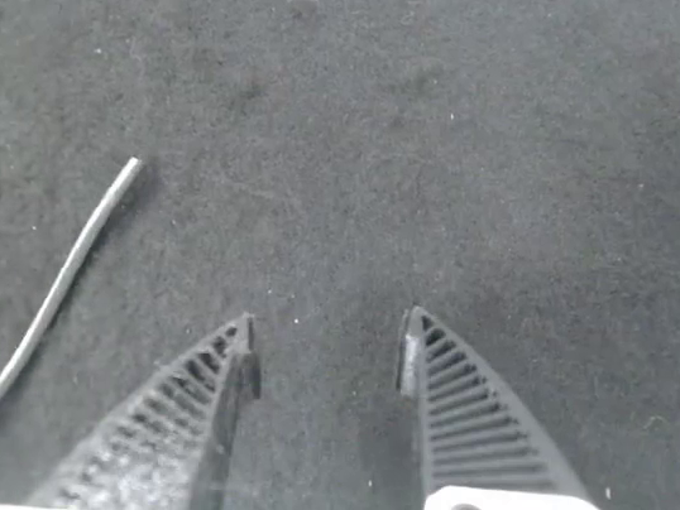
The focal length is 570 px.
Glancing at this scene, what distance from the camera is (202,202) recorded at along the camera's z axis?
0.182 meters

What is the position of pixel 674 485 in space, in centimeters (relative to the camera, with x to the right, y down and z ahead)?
(8.7, 6.0, 15.4)

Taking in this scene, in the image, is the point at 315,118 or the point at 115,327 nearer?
the point at 115,327

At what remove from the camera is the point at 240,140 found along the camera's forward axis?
18.9cm

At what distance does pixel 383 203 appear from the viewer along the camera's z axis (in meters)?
0.181

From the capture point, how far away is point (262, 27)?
20.4 centimetres

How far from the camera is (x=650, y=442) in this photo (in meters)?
0.158

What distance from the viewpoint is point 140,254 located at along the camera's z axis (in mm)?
176

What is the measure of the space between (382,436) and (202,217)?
8.5 cm

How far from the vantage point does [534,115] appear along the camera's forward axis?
7.54 inches

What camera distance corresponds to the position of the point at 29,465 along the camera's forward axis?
15.6 centimetres

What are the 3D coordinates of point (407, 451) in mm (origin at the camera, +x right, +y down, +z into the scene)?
(18, 53, 157)

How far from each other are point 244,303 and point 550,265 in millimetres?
92

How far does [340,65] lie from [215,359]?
0.124 meters

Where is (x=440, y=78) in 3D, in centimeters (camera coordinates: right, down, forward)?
(3.4, -6.0, 19.7)

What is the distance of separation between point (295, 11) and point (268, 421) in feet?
0.464

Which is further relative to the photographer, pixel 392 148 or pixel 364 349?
pixel 392 148

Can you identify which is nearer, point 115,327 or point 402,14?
point 115,327

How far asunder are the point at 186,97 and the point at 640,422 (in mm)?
170

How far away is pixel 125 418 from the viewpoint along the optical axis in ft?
0.306

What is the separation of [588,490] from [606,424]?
0.059 feet
